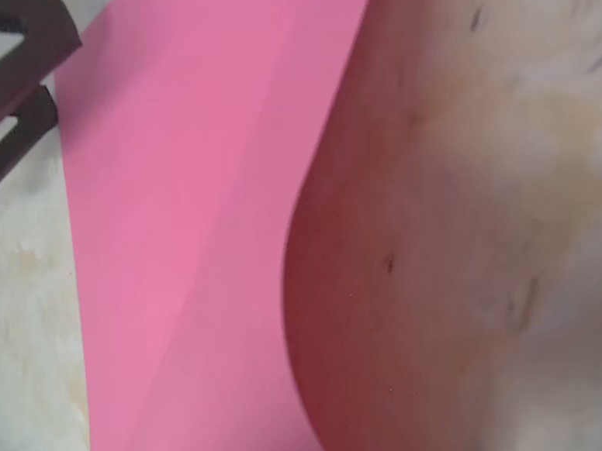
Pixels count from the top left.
depth of pixel (414, 77)
(in mm) Answer in JSON.
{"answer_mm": 91}
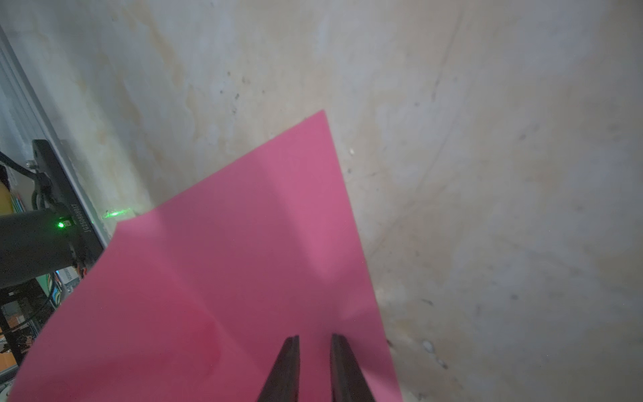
depth of pixel (303, 238)
(in mm) Answer in JSON.
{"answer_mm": 91}
